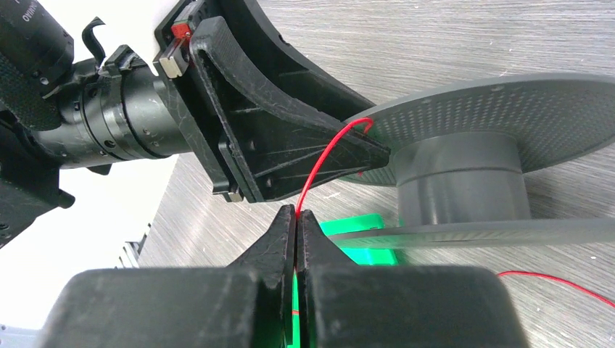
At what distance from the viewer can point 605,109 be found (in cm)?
15.8

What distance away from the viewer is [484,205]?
0.585 ft

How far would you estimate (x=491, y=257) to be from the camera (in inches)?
11.18

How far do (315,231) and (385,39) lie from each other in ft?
1.21

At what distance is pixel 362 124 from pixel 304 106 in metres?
0.04

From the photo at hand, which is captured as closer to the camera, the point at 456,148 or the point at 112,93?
the point at 112,93

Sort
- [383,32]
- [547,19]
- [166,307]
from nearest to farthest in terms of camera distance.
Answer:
[166,307] → [547,19] → [383,32]

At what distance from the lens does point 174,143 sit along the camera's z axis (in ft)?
0.56

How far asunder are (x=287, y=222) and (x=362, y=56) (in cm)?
36.3

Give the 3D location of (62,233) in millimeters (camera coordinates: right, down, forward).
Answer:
(-538, 123, 690)

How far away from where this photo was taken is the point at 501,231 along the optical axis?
14.6cm

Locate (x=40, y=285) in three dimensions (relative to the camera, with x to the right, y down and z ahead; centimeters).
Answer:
(-59.5, 24.3, 70.3)

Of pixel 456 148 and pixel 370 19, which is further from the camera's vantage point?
pixel 370 19

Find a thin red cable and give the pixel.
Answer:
[317,167]

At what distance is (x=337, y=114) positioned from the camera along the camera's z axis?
0.656ft

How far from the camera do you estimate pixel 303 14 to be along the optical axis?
52.2 cm

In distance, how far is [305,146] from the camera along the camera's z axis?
0.554ft

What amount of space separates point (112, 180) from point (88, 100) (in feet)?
2.12
